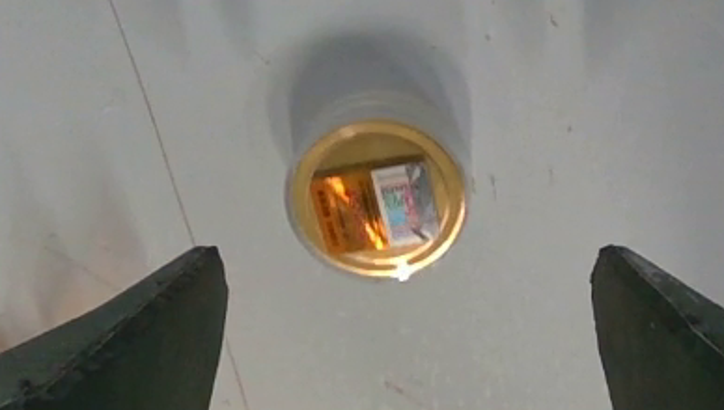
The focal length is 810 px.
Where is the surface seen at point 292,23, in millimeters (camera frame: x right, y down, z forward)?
(-14, -38, 168)

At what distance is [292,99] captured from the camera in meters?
0.176

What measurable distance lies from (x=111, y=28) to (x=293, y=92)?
1.61 inches

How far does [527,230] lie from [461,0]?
0.055m

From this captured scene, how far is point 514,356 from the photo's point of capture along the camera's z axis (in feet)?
0.654

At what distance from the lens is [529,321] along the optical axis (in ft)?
0.637

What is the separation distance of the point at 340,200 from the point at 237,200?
30mm

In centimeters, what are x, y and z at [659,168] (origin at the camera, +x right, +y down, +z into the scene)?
(6.6, -0.8, 17.4)

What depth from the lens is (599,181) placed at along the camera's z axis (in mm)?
177

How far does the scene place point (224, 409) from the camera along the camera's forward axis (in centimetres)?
21.5

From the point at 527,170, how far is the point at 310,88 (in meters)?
0.051

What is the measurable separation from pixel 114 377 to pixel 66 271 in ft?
0.366

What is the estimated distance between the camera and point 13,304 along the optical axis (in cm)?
20.7

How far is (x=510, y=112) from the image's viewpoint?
6.76 inches

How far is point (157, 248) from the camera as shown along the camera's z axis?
0.196 m

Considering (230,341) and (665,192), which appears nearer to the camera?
(665,192)

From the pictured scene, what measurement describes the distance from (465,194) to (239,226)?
55 mm

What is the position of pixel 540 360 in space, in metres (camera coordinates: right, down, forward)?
(0.044, 0.039, 0.199)

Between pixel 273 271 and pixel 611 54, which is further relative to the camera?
pixel 273 271

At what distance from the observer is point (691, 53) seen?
0.162 metres

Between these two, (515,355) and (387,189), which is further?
(515,355)
